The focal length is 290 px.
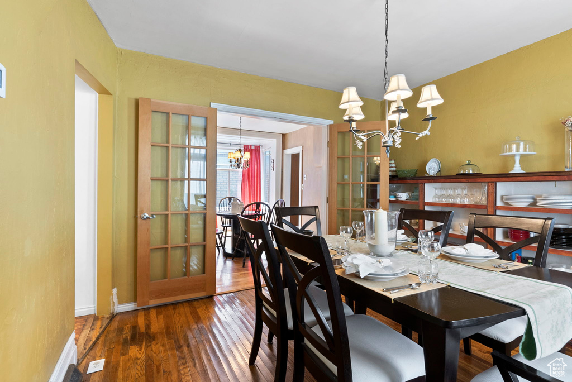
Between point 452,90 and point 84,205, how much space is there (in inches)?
161

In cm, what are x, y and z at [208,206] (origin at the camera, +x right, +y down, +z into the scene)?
(-83, 17, 309)

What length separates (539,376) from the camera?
833mm

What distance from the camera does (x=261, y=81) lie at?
3.48 m

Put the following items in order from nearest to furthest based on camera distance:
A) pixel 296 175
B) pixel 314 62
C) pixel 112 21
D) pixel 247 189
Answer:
pixel 112 21 → pixel 314 62 → pixel 296 175 → pixel 247 189

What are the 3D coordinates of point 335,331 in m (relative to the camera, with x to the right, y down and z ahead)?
(0.18, 0.51, 1.04)

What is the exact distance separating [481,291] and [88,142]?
3055mm

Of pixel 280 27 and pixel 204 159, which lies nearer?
pixel 280 27

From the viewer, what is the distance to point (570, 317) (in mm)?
1140

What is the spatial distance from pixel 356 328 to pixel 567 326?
2.64 ft

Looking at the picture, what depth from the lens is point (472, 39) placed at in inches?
104

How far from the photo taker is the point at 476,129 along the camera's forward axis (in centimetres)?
318

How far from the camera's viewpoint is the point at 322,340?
1175 millimetres

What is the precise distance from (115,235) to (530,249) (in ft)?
12.1

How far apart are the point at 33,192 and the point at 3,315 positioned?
540mm

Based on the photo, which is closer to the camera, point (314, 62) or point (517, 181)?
point (517, 181)

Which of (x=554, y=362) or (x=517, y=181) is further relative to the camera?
(x=517, y=181)

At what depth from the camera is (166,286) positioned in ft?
9.45

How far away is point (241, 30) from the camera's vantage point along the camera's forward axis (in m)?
2.50

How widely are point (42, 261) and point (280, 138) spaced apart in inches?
244

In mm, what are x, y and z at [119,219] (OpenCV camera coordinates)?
(-1609, 278, 2781)

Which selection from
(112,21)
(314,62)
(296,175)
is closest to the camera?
(112,21)

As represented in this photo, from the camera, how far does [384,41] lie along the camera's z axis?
2641 mm
